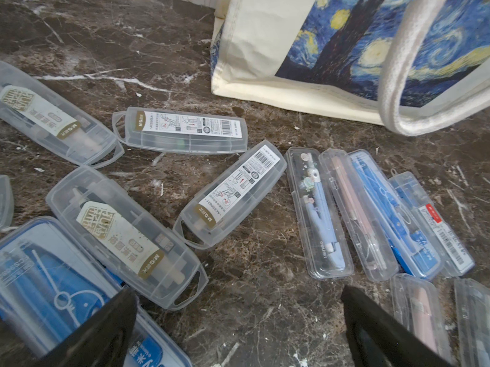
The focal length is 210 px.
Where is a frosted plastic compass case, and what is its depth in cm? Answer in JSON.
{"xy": [329, 263], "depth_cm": 19.6}
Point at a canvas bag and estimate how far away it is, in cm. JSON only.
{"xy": [439, 47], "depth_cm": 20.4}
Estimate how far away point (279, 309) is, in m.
0.18
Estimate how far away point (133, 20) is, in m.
0.29
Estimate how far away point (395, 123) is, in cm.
16.5
